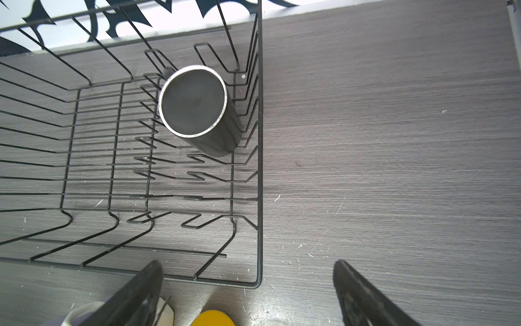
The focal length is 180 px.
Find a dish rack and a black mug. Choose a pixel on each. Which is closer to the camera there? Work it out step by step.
Dish rack: at (98, 169), depth ≈ 35.7 cm
Black mug: at (198, 113), depth ≈ 20.3 cm
Comparison: 20.3 < 35.7
Closer: black mug
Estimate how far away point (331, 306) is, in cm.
25.3
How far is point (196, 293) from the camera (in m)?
0.292
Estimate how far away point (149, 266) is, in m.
0.086
